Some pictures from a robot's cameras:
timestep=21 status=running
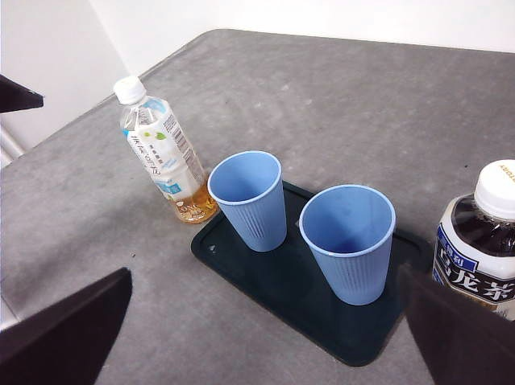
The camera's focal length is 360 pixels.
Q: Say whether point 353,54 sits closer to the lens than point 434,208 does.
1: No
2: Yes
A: 1
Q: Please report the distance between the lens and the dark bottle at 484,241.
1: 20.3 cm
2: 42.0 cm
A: 1
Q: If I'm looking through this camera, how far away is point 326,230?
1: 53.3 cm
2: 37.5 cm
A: 2
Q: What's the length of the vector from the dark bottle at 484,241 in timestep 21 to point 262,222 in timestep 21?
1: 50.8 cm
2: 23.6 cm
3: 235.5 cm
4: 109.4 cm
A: 2
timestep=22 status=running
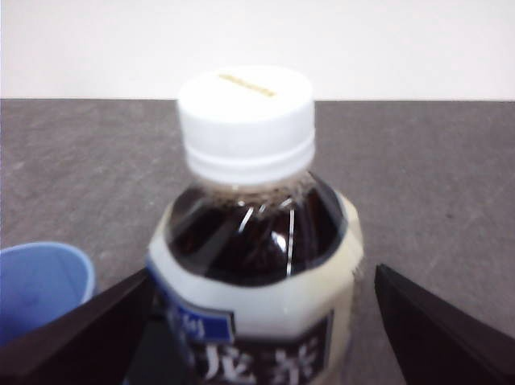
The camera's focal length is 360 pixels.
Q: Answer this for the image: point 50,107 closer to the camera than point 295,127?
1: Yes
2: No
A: 2
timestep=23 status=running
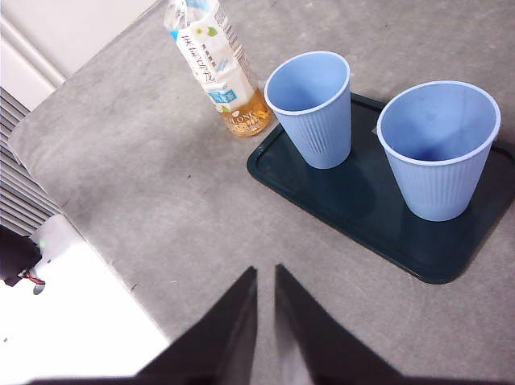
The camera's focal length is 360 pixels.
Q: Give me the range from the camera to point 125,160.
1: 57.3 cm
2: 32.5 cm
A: 1
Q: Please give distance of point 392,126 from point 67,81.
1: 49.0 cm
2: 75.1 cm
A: 2
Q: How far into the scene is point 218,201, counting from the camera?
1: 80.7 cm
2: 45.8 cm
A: 2
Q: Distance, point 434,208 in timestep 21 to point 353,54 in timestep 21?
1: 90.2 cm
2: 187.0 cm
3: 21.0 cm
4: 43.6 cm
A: 4
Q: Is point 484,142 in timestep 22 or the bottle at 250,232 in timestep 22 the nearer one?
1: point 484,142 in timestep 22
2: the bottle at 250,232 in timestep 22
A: 2
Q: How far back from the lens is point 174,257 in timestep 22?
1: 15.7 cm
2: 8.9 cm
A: 2
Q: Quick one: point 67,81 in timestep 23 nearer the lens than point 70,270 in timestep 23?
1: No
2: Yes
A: 1
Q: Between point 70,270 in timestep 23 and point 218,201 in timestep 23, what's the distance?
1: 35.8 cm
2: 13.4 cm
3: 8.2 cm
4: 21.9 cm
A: 4
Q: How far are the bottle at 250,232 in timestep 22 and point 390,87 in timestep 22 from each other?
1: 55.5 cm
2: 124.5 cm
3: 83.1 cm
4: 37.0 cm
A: 1
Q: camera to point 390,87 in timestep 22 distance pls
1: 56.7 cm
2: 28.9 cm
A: 1
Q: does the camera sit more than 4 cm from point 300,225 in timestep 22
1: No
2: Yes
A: 2
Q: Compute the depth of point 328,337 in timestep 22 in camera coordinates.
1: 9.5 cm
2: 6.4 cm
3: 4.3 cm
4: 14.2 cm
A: 1
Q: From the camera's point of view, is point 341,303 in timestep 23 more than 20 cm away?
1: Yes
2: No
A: 1
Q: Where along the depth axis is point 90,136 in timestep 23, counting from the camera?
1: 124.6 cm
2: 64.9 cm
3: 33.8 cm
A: 2
